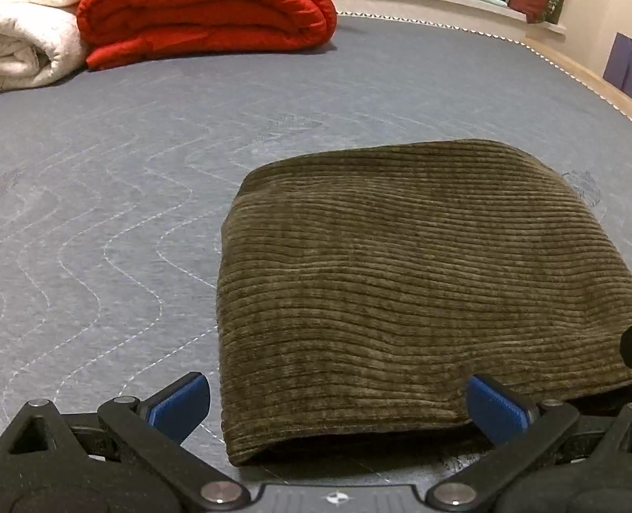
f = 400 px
### what is distance of pixel x=163, y=167 to the camera
I'd say 0.439 m.

### How far away does pixel x=361, y=248 sit from the point where this was shot?
Depth: 0.247 m.

### Which of these is closer to the viewer: pixel x=31, y=276 or pixel x=460, y=9?
Pixel x=31, y=276 is in front.

